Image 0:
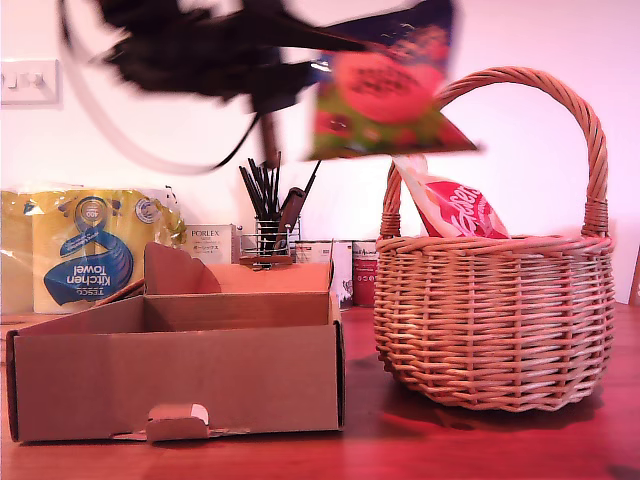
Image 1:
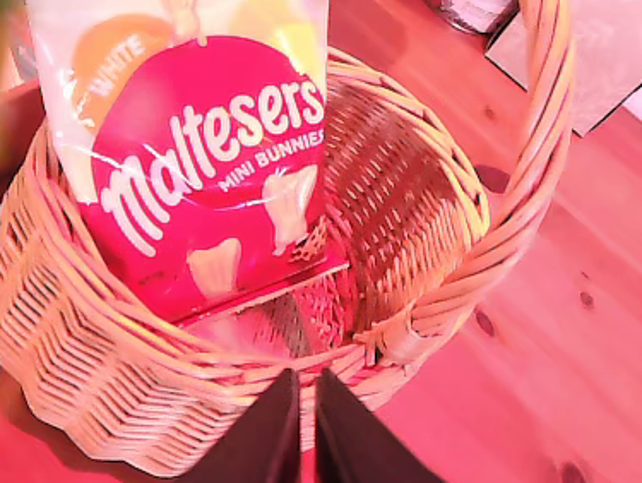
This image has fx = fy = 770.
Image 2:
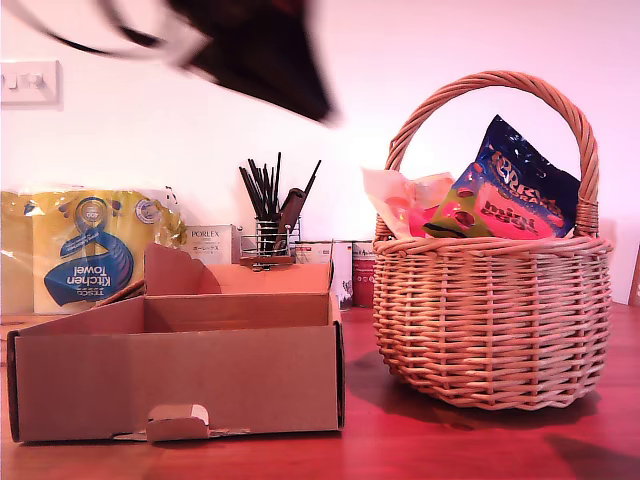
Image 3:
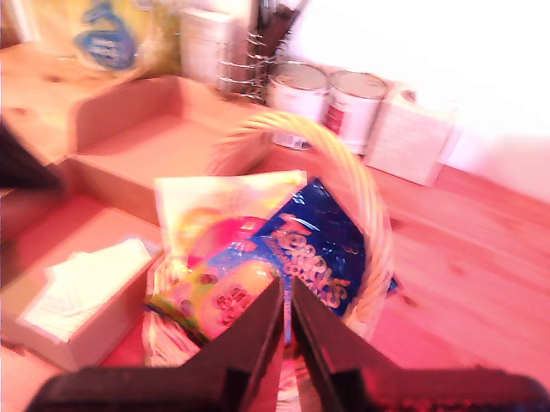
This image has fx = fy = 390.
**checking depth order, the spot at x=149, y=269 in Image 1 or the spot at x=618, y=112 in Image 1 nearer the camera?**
The spot at x=149, y=269 in Image 1

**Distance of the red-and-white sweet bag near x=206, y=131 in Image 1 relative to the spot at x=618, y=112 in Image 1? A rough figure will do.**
55 cm

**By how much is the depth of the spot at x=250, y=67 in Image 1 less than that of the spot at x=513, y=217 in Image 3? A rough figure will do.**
34 cm

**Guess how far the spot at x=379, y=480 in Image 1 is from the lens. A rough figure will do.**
9 cm

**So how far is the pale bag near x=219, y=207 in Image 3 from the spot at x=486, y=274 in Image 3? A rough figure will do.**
41 cm

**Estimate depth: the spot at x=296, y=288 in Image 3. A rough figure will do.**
12 cm

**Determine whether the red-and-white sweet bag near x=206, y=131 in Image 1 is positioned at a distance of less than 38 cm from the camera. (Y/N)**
Y

